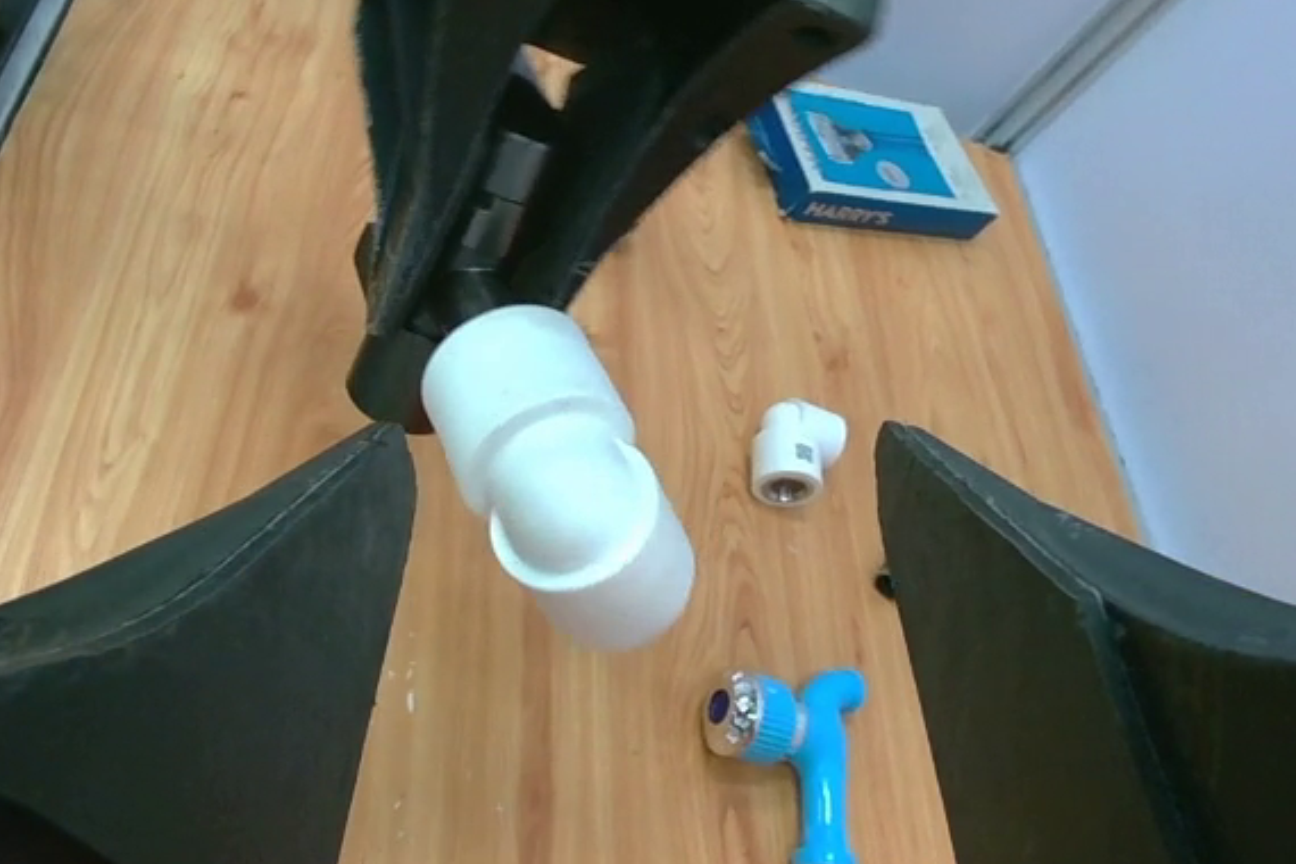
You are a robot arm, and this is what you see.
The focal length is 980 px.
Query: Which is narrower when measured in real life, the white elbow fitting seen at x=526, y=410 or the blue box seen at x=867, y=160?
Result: the white elbow fitting
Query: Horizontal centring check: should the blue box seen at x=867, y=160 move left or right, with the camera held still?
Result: left
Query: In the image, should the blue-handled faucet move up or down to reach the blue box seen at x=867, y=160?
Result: up
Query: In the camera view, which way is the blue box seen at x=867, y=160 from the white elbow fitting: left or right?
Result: right
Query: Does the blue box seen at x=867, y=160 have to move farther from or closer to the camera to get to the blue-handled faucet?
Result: closer
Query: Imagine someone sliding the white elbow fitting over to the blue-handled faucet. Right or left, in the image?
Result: right
